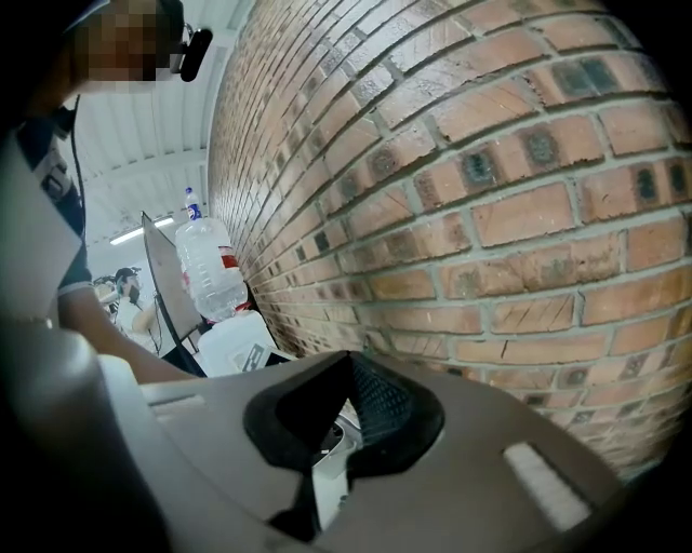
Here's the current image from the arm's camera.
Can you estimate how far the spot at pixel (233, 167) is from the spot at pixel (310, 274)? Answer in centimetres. About 75.1 centimetres
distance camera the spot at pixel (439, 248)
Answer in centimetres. About 19.3 centimetres
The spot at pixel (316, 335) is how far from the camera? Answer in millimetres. About 567 millimetres
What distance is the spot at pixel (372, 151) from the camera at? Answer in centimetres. About 20.0 centimetres
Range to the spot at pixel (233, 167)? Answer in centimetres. About 63.3 centimetres
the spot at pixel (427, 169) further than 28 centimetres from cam No
